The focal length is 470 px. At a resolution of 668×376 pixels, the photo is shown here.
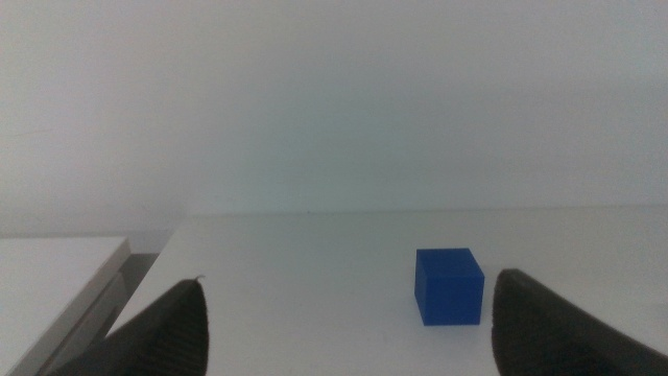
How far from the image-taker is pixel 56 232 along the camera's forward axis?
0.671 m

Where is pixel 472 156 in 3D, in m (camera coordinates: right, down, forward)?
(0.184, -0.043, 0.629)

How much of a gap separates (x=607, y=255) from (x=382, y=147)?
0.290m

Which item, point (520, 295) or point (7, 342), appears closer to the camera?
point (520, 295)

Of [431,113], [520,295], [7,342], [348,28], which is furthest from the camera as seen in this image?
[431,113]

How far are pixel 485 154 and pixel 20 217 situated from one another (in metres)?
0.646

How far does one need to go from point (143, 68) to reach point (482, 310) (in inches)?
18.90

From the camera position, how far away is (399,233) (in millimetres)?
594

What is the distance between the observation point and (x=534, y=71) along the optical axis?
1.931 feet

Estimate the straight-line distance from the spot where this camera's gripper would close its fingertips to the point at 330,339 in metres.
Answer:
0.313

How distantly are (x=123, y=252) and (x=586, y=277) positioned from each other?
53.1 centimetres

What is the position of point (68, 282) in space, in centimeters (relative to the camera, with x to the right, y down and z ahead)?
(-28.3, 10.1, 50.8)

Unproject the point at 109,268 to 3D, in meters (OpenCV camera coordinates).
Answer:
(-0.260, 0.094, 0.551)

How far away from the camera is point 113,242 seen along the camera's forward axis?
0.588 m

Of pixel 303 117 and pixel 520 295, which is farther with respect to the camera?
pixel 303 117

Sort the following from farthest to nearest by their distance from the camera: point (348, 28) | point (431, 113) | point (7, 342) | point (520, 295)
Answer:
point (431, 113) → point (348, 28) → point (7, 342) → point (520, 295)

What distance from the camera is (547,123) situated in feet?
2.011

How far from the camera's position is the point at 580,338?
83 millimetres

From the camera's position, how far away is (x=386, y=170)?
637 mm

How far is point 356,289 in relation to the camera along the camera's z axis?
1.590 feet

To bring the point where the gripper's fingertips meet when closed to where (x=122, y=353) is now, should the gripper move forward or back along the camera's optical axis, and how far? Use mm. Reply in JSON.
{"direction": "back", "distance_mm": 36}

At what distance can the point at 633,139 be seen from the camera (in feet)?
2.035

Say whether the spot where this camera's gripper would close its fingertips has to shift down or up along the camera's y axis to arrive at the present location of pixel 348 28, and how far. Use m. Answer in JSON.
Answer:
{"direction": "up", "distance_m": 0.223}

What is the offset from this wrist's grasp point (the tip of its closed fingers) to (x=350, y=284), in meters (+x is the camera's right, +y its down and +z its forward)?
(0.013, 0.069, 0.373)

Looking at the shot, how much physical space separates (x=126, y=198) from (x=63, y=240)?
3.70 inches

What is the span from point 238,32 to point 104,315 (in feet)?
1.181

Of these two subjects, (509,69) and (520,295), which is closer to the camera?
(520,295)
